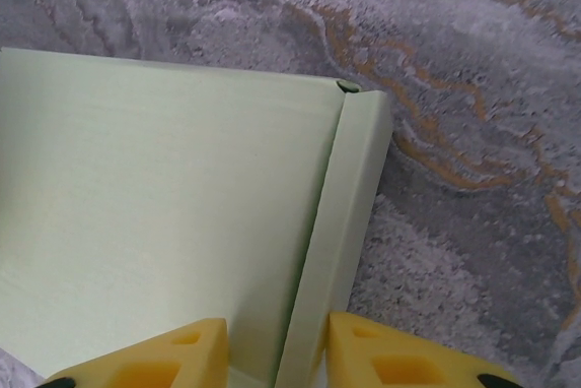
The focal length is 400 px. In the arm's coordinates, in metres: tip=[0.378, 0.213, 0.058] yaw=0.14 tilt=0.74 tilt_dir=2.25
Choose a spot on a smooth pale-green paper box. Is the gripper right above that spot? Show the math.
Smooth pale-green paper box: pixel (145, 198)
Spot straight below the gripper: (274, 334)
Offset right in the picture ≈ -0.038 m
Offset up in the picture ≈ 0.036 m
Picture right, in the arm's axes = (cos(yaw), sin(yaw)) = (cos(0.14), sin(0.14)) = (0.990, 0.140)
Picture up, in the arm's axes = (-sin(yaw), cos(yaw)) = (-0.140, 0.990)
Move = offset right * picture right + offset up * picture up = -0.038 * (0.990, 0.140) + 0.036 * (-0.140, 0.990) = (-0.043, 0.030) m
Target = tip + move = (0.378, 0.213) + (-0.043, 0.030) = (0.335, 0.243) m
Distance to move = sqrt((-0.043)^2 + 0.030^2) = 0.052 m
Lined up (within 0.02 m)? 0.052 >= 0.02, so no
